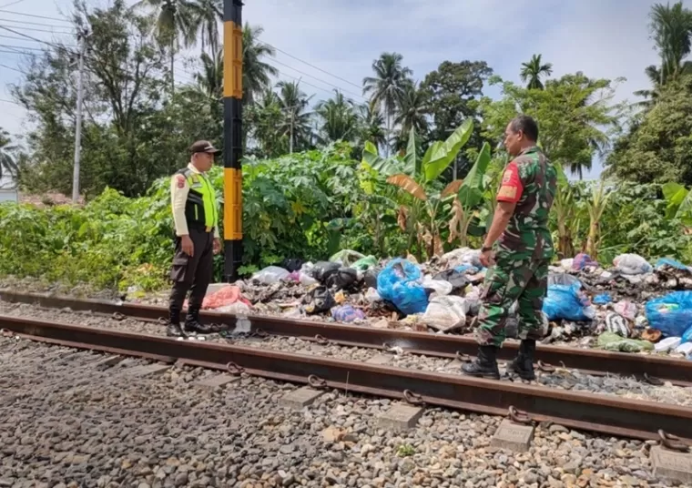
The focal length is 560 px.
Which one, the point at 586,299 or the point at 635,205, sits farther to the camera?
the point at 635,205

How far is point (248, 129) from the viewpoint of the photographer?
44.7 meters

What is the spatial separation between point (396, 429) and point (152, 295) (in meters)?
6.03

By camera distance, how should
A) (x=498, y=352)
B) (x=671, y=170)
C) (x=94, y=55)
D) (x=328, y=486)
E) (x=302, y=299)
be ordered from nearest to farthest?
1. (x=328, y=486)
2. (x=498, y=352)
3. (x=302, y=299)
4. (x=671, y=170)
5. (x=94, y=55)

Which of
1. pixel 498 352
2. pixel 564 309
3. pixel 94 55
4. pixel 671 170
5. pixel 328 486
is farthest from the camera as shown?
pixel 94 55

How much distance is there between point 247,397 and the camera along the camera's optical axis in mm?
3996

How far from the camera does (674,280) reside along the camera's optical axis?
6969mm

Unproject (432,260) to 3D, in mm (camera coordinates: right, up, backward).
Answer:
(1414, -274, -9031)

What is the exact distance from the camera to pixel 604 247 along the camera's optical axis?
1052 cm

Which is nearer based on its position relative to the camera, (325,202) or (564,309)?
(564,309)

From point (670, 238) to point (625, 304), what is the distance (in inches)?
192

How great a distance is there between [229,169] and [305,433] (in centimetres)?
603

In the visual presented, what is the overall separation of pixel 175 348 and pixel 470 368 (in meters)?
2.59

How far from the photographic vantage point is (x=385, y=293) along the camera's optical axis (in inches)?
263

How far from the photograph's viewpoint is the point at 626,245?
10.3 metres

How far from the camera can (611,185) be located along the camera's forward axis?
34.1 feet

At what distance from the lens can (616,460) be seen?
9.80 feet

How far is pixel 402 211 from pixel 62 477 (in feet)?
25.8

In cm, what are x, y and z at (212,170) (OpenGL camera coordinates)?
(-249, 137, -1036)

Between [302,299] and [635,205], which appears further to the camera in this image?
[635,205]

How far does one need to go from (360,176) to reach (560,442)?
7.58 metres

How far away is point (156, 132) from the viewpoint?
36.5 m

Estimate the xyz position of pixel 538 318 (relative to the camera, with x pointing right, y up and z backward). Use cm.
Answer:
(147, -56, -423)
